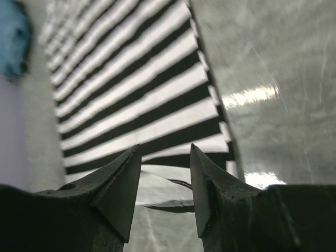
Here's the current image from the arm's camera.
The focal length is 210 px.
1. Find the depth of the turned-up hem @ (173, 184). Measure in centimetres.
25.2 centimeters
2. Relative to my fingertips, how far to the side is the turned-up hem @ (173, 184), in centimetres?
Right: 0.7 centimeters
